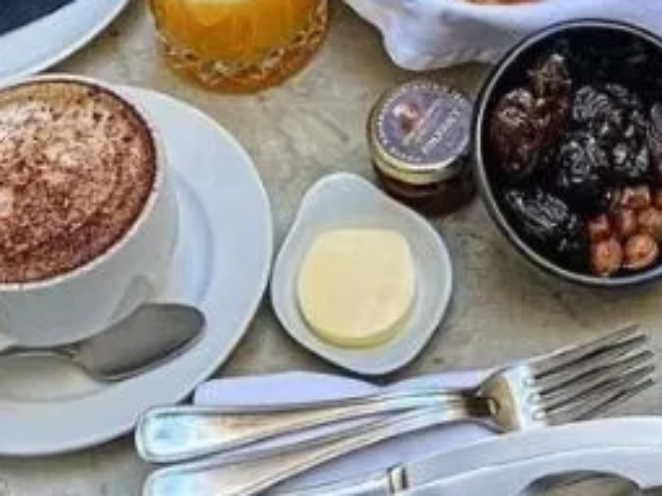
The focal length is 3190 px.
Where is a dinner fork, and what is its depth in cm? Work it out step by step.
Pixel: (372, 421)
Edge pixels: (149, 479), (652, 359)
Apparent span = √((652 − 149)² + (479 − 359)²) = 517 px
Real span ≈ 20.5 cm
Depth = focal length × real span / apparent span = 3190 × 20.5 / 517 = 126.5 cm
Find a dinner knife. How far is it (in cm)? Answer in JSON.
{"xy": [406, 492], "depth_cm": 124.0}
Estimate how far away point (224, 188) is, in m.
1.356
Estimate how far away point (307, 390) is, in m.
1.279
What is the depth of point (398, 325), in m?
1.312
